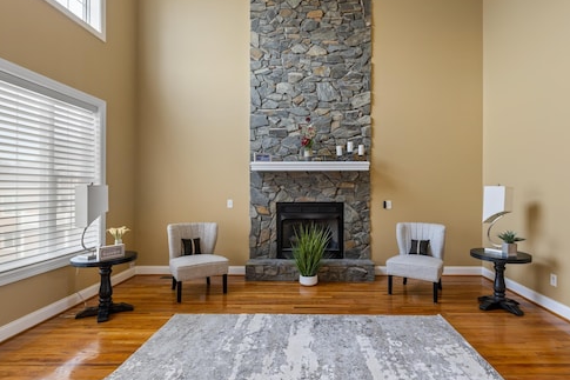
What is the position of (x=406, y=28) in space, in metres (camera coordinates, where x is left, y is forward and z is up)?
(-1.81, 4.98, 2.40)

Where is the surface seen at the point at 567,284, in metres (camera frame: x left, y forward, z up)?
(-2.82, 3.23, -0.94)

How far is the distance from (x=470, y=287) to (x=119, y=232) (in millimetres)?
4284

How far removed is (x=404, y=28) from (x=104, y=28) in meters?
4.08

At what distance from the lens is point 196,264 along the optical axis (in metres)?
4.10

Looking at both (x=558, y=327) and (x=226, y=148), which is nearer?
(x=558, y=327)

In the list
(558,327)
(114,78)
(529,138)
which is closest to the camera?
(558,327)

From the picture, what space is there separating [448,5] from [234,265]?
4980mm

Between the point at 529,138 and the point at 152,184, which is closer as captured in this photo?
the point at 529,138

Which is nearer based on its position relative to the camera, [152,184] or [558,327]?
[558,327]

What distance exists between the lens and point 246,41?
17.0 feet

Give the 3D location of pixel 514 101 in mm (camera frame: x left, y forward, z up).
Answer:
(-2895, 4122, 1112)

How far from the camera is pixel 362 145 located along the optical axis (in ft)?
16.1

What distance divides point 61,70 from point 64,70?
4cm

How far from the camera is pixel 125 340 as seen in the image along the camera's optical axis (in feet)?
10.0

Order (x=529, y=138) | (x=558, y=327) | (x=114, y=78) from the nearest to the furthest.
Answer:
(x=558, y=327), (x=529, y=138), (x=114, y=78)

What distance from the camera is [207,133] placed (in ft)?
17.1

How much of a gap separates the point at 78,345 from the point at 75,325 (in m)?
0.51

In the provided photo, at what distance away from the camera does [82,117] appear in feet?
13.7

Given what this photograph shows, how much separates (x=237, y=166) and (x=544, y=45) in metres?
4.08

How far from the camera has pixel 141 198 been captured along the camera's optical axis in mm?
5271

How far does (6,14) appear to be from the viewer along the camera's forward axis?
309 centimetres

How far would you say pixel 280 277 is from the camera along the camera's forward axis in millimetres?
4788
